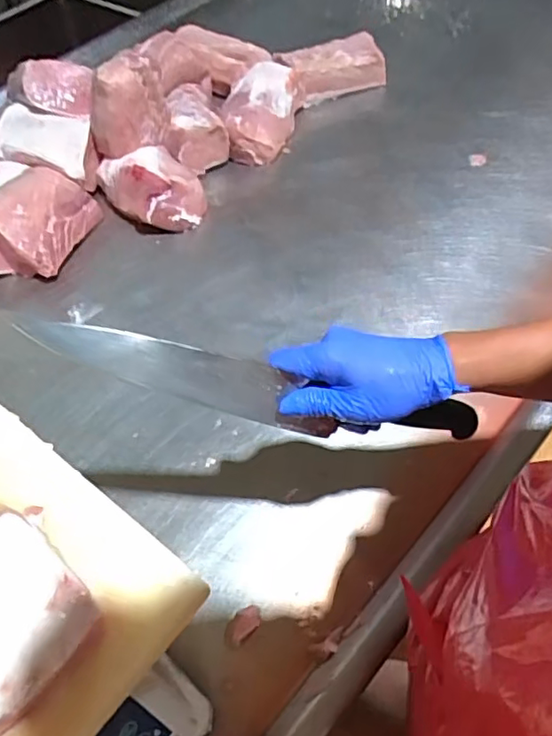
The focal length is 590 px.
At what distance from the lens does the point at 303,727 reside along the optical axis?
0.509 m

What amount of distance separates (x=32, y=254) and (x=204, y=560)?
517 millimetres

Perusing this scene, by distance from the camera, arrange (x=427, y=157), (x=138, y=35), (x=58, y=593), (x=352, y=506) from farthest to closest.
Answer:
(x=138, y=35) > (x=427, y=157) > (x=352, y=506) > (x=58, y=593)

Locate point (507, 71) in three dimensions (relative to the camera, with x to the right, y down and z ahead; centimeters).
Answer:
(46.8, -59.8, 118.5)

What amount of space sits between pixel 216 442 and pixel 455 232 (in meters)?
0.488

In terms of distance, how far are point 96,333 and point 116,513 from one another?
14.9 cm

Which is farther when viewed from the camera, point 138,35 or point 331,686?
point 138,35

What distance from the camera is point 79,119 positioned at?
0.949 m

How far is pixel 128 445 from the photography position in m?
0.714

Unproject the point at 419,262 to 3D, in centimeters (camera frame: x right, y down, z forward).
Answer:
(20.9, -15.3, 85.0)

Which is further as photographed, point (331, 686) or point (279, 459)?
point (279, 459)

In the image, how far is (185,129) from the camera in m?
0.968

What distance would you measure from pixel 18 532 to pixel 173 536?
0.783 feet

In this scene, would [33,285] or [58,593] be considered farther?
[33,285]

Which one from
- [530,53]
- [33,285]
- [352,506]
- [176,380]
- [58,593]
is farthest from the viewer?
[530,53]

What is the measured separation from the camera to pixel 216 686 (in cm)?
55.3

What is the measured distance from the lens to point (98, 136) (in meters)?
0.929

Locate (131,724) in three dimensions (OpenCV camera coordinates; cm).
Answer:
(-11.3, 28.3, 46.4)

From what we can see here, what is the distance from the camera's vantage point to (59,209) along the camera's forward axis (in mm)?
899

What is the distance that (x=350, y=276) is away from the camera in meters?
0.849

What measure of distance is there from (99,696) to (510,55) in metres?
1.307

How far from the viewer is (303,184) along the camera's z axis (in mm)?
968

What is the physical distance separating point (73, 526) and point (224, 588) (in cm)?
20.2
